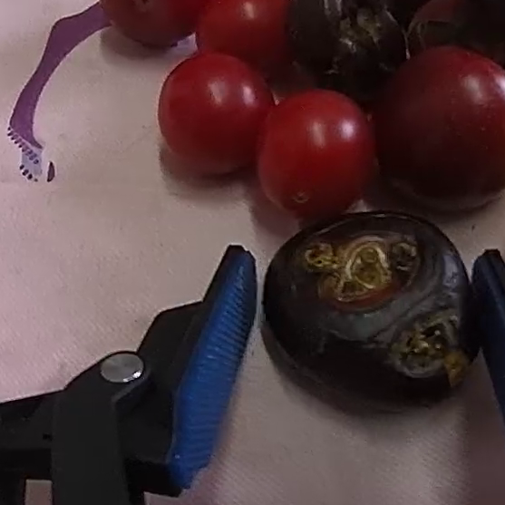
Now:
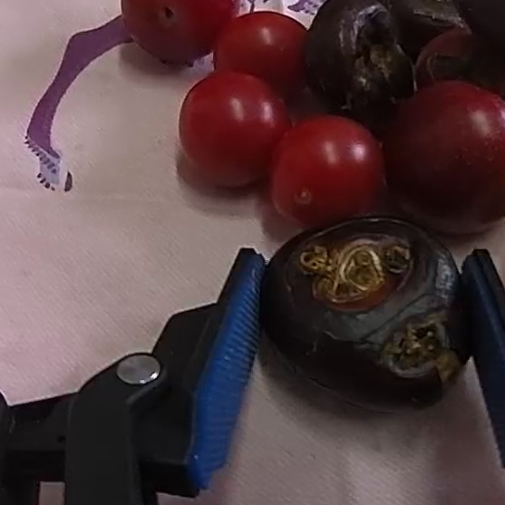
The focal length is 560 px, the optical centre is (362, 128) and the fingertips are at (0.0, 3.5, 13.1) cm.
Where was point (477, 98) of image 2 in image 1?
[469, 64]
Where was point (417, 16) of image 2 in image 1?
out of view
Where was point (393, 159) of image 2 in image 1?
[384, 133]
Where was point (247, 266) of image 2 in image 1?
[235, 263]
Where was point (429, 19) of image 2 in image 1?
out of view
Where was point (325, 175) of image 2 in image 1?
[313, 158]
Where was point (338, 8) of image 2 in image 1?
out of view
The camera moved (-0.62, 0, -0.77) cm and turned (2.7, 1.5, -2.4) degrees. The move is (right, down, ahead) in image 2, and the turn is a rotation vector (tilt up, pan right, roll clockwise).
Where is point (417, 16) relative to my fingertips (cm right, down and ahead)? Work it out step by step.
Match in image 1: out of view, so can't triangulate
Estimated depth ≈ 18.5 cm
Right of the camera = (x − centre x) × depth / focal length = (417 − 362) × 18.5 / 560 = 1.8 cm
Down from the camera = (y − centre y) × depth / focal length = (16 − 128) × 18.5 / 560 = -3.7 cm
From the fingertips = (right, down, depth) − fingertips = (1.8, -3.7, 18.5) − (0.0, 3.5, 13.1) = (1.8, -7.2, 5.4) cm
Between the fingers? no
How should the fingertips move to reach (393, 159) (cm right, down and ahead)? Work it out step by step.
Match in image 1: (384, 133)
Lens distortion: small
With the camera's turn undone = (384, 133) rotated by (-2.7, -1.5, 2.4) degrees = (369, 160)
Parallax in x = 369 − 393 = -24 px
Pixels from centre = 369 − 362 = 7 px
Depth = (focal length × move right − pixels from centre × move ahead) / parallax = (560 × (-0.62) − 7 × (-0.77)) / (-24) = (-347.2 − (-5.39)) / (-24) = -341.81 / (-24) = 14.2 cm
Right of the camera = (x − centre x) × depth / focal length = (393 − 362) × 14.2 / 560 = 0.8 cm
Down from the camera = (y − centre y) × depth / focal length = (159 − 128) × 14.2 / 560 = 0.8 cm
From the fingertips = (right, down, depth) − fingertips = (0.8, 0.8, 14.2) − (0.0, 3.5, 13.1) = (0.8, -2.7, 1.1) cm
Between the fingers? no
